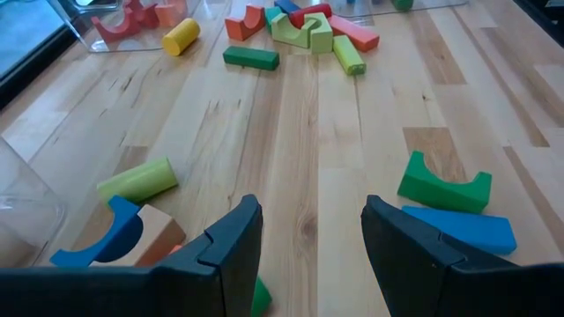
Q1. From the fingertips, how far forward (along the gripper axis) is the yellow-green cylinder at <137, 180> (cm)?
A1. 12.7 cm.

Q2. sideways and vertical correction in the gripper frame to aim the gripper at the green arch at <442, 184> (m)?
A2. Right by 0.110 m; down by 0.036 m.

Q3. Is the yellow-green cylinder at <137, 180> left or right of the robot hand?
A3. Left.

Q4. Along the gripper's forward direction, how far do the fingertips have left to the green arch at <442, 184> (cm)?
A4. 10.2 cm.

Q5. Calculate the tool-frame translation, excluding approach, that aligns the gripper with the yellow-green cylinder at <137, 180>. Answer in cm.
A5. Left by 13.7 cm; down by 4.3 cm.

